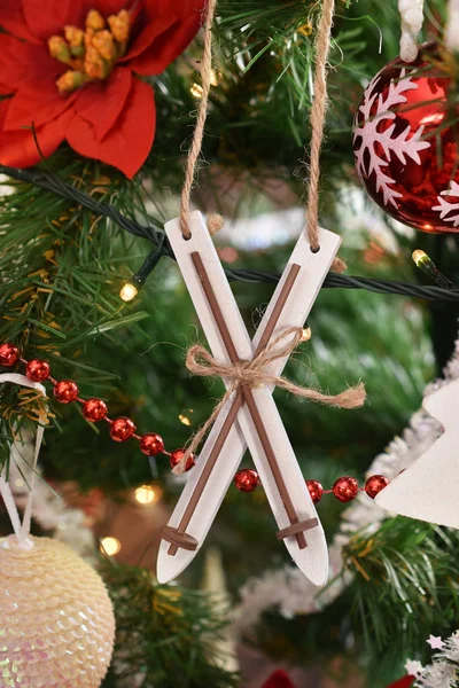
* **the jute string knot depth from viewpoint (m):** 0.33
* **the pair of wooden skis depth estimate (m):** 0.34
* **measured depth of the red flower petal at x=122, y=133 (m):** 0.37
